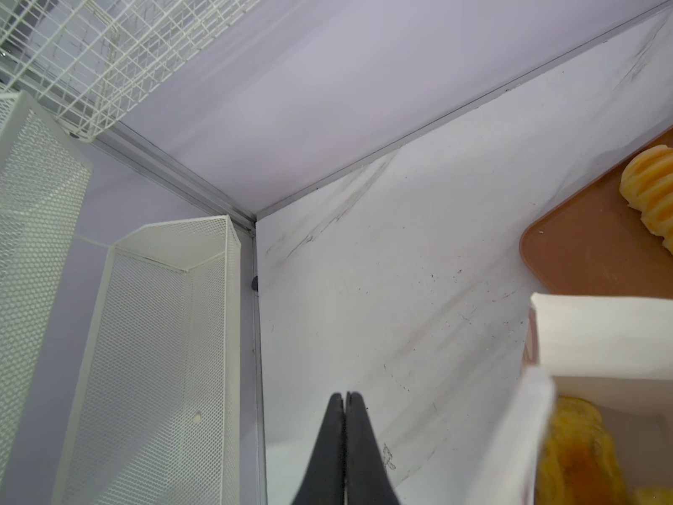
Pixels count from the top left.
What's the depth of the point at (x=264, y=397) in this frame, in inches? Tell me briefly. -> Measured from the camera, the point at (x=264, y=397) is 17.6in away.
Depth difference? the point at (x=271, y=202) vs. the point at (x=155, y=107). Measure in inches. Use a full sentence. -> Seen from the camera, the point at (x=271, y=202) lies further off than the point at (x=155, y=107) by about 7.5in.
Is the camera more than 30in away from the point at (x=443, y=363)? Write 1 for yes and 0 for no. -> 0
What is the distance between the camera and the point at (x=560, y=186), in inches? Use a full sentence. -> Seen from the camera, the point at (x=560, y=186) lies at a depth of 13.4in.
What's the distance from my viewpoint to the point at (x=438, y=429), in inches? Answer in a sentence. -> The distance between the camera and the point at (x=438, y=429) comes out to 12.7in.
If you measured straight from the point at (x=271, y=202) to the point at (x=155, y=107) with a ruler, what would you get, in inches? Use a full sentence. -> The point at (x=155, y=107) lies at a distance from the point at (x=271, y=202) of about 9.5in.
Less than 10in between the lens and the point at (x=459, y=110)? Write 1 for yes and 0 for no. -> 0
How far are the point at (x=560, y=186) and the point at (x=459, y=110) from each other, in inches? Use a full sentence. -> The real-world distance between the point at (x=560, y=186) and the point at (x=459, y=110) is approximately 7.5in.
